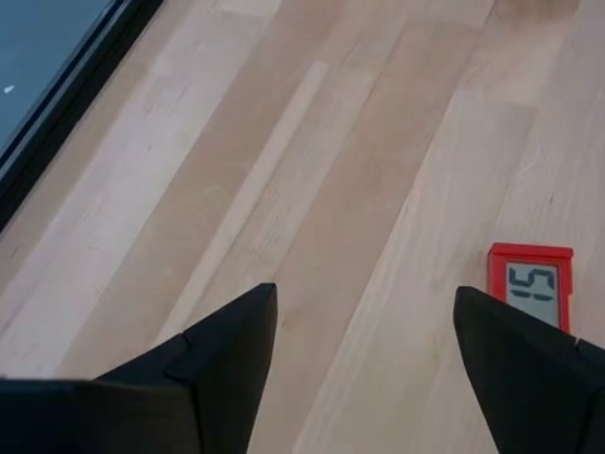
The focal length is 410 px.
Lateral offset, tool tip to the red block at (x=530, y=284)?
Options: 0.082 metres right | 0.082 metres left
=> 0.082 metres right
Would a 0.04 metres advance of the TCP along its approach vector fall short of the red block at (x=530, y=284)?
Options: Yes | No
=> Yes
